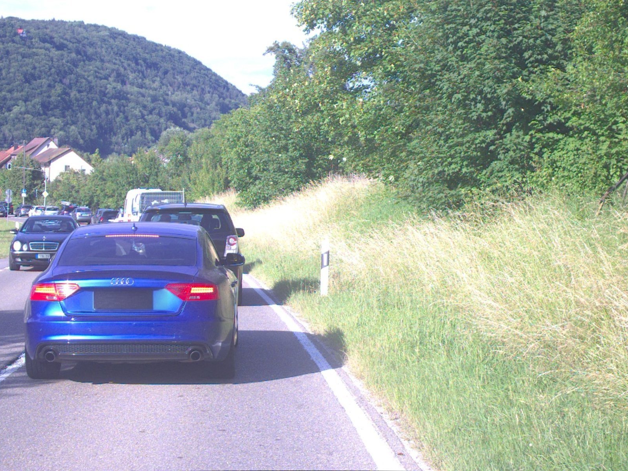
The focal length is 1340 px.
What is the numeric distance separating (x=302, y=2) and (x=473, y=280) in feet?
61.5

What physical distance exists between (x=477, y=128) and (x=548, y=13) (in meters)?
2.98

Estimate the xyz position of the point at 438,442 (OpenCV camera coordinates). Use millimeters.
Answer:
(768, 1266, 8310)

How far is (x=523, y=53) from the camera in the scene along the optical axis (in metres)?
28.7

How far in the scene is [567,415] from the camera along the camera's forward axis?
8.94 m

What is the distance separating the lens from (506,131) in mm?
27590

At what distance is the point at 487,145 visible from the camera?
28.8 meters

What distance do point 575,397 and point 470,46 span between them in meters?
22.5

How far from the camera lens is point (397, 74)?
115 feet

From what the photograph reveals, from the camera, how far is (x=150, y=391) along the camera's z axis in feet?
36.5

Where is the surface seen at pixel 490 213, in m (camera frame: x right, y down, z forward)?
(3.19, -0.39, 24.30)

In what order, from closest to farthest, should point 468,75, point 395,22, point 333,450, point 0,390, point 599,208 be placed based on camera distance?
point 333,450
point 0,390
point 599,208
point 468,75
point 395,22

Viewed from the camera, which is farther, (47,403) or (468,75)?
(468,75)

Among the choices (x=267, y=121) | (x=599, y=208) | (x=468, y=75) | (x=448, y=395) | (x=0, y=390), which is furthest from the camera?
(x=267, y=121)

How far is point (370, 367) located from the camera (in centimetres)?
1247

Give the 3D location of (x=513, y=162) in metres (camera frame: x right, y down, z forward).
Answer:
(4.29, -1.55, 29.01)

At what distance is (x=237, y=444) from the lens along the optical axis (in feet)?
28.9

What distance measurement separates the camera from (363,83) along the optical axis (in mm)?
35128

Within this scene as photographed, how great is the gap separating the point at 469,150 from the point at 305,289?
27.1ft

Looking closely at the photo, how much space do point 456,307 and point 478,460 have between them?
395 inches

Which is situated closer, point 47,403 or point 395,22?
point 47,403

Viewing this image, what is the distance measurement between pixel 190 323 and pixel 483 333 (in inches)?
146
